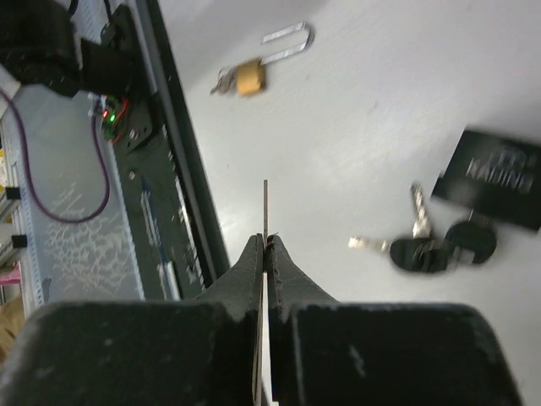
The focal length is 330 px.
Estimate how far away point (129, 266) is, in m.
0.45
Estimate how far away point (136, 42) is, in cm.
42.8
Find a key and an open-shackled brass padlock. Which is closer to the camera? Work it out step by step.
Key: at (472, 238), depth: about 19.4 cm
Open-shackled brass padlock: at (248, 76), depth: about 30.5 cm
Compare the depths: 19.4 < 30.5
Answer: key
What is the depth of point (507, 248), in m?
0.20
